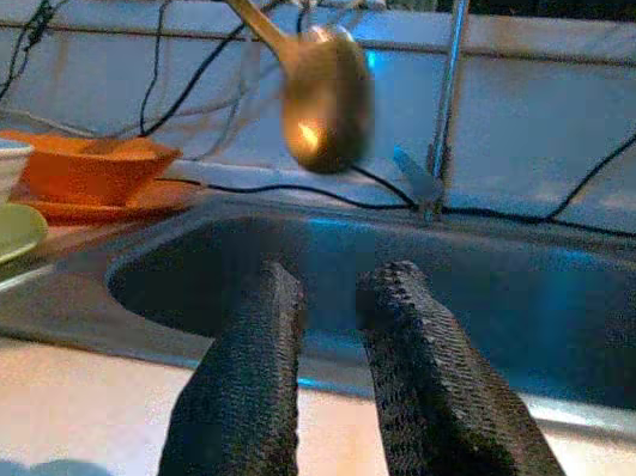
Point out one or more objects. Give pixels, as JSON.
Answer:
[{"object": "brass-coloured spoon", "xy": [326, 98]}]

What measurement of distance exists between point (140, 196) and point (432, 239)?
309 millimetres

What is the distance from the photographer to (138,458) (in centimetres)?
14.0

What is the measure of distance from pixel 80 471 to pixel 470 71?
557 millimetres

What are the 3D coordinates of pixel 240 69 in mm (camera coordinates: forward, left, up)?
(600, 99, 212)

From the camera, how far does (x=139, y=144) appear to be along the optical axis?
534 mm

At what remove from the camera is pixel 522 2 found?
1.935 feet

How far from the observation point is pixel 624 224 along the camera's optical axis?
577 mm

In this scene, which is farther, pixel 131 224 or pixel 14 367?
pixel 131 224

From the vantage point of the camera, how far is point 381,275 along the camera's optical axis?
97mm

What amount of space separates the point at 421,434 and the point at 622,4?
2.186 ft

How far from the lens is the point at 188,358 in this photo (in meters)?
0.20

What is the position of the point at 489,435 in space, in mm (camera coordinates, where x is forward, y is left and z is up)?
(60, -21, -25)

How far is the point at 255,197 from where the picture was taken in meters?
0.58

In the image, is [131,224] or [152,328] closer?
[152,328]

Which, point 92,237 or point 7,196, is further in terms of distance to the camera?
point 92,237

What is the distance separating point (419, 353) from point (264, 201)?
1.686 feet

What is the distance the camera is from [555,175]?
580 millimetres
